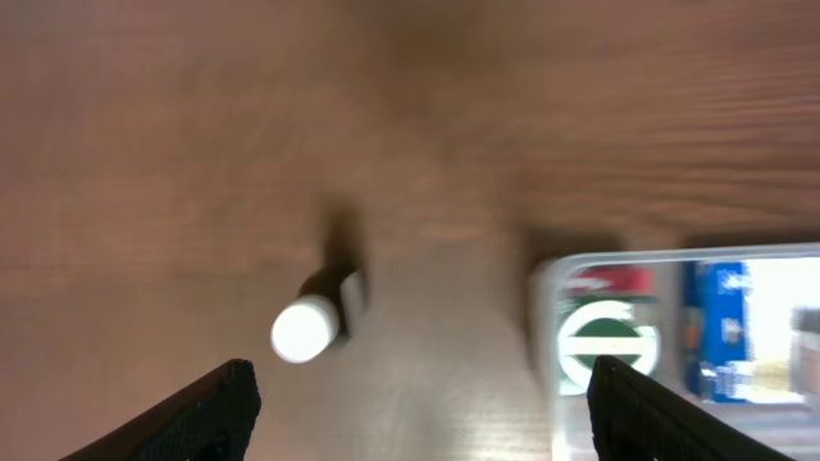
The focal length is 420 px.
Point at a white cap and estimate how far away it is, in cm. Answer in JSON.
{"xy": [305, 325], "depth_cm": 22.3}
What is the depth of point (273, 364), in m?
0.338
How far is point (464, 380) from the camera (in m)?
0.329
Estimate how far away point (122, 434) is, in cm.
6.1
